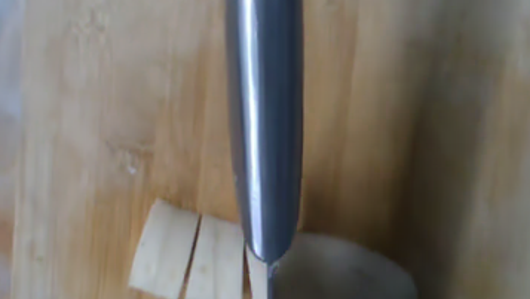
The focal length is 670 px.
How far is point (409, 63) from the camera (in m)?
0.273
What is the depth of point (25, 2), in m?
0.277
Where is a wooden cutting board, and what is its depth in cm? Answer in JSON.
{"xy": [455, 3], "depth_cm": 26.8}
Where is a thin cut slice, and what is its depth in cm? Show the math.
Location: (165, 246)
Edge pixels: (151, 293), (176, 209)
Apparent size = √((176 − 151)² + (293 − 209)²) = 88 px
Actual size ≈ 3.7 cm
Distance = focal length × actual size ÷ apparent size = 670 × 3.7 ÷ 88 = 28.2 cm
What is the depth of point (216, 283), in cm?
25.5
